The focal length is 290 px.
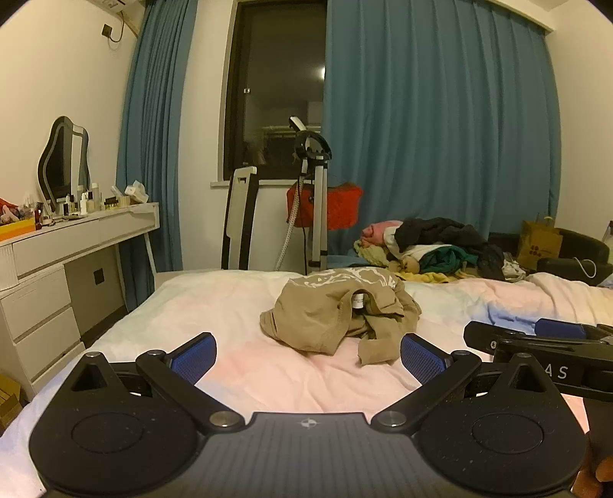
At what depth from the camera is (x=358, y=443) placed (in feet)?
0.17

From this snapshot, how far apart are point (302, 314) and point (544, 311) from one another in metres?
0.56

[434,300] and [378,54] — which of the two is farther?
[378,54]

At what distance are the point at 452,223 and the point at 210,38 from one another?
1.88 m

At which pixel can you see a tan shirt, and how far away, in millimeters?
(337, 314), 404 millimeters

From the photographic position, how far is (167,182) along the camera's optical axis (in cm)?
156.2

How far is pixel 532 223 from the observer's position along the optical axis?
130.9 cm

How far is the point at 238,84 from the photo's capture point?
156.3 centimetres

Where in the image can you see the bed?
(199, 303)

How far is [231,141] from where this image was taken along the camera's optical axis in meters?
1.66

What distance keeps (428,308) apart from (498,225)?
55.73 inches

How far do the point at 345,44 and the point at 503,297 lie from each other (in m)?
1.54

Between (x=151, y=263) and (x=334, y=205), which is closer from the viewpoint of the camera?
(x=334, y=205)

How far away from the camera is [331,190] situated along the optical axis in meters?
1.25

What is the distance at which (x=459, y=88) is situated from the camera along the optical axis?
1297mm

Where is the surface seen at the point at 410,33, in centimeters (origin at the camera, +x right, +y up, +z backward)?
(61.2, 140.7, -121.0)

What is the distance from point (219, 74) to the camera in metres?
1.45

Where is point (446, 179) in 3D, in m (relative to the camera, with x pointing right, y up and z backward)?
(0.803, 0.503, -1.470)
